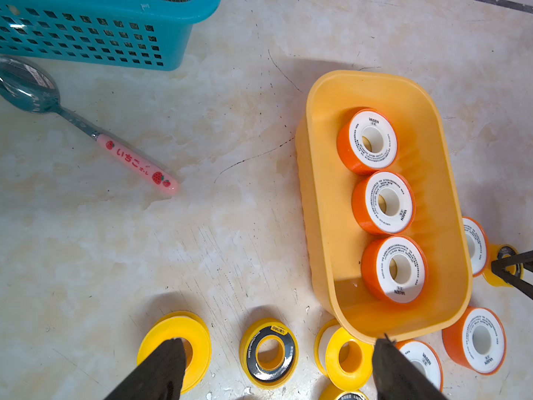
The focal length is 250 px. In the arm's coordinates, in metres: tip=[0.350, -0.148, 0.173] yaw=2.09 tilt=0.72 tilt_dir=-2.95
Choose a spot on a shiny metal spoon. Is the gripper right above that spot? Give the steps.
Shiny metal spoon: at (22, 83)
Spot straight below the gripper: (227, 304)
Offset right in the image ≈ -0.181 m
Offset up in the image ≈ 0.176 m
Image right, in the arm's axes = (cos(yaw), sin(yaw)) = (cos(2.09), sin(2.09)) = (-0.496, 0.868)
Image up, in the arm's axes = (-sin(yaw), cos(yaw)) = (-0.868, -0.496)
Move = offset right × image right + offset up × image up = -0.181 × (-0.496, 0.868) + 0.176 × (-0.868, -0.496) = (-0.063, -0.244) m
Target = tip + move = (0.350, -0.148) + (-0.063, -0.244) = (0.287, -0.392) m
Distance to move = √((-0.063)² + (-0.244)²) = 0.252 m
Lined up (within 0.02 m)? 0.252 ≥ 0.02, so no
